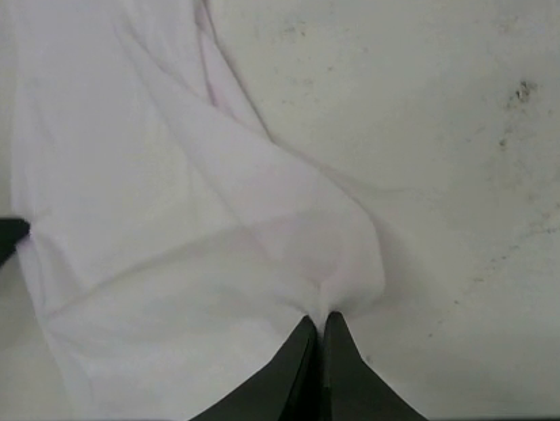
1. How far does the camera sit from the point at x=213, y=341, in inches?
The depth is 10.9 in.
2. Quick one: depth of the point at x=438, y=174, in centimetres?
Depth: 19.9 cm.
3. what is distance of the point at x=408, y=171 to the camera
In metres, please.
0.208 m from the camera.
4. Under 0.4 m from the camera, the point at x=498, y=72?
Yes
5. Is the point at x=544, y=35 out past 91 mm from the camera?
Yes
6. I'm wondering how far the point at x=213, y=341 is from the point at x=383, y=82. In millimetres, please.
Approximately 154 mm.
